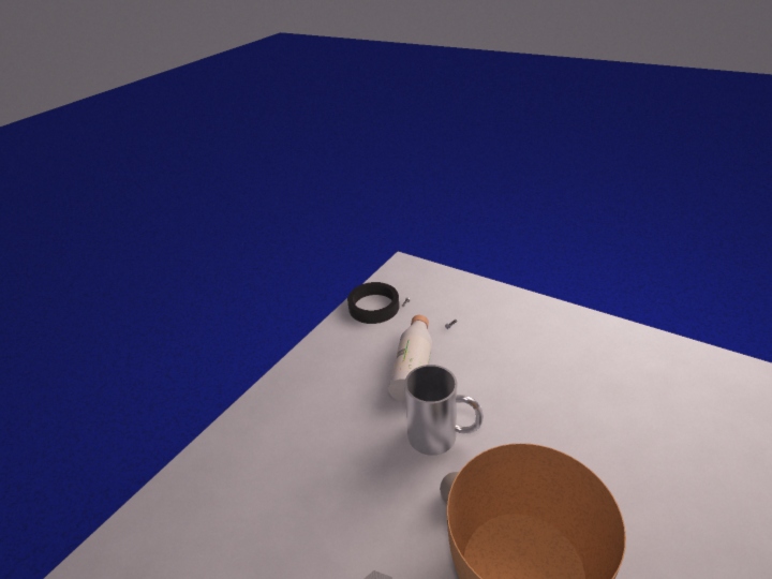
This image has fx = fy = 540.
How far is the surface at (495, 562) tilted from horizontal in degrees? 0°.
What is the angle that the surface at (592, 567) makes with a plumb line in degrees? 17°.
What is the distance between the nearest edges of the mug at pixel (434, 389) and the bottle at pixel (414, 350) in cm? 2.2 cm.
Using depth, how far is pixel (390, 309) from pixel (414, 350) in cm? 15.0 cm.
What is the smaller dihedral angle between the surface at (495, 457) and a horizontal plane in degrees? 89°.
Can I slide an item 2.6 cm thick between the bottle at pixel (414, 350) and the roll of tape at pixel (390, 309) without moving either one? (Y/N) Y.
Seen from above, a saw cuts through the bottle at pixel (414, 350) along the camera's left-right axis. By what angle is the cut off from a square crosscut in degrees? 13°.
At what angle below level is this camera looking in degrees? 37°.
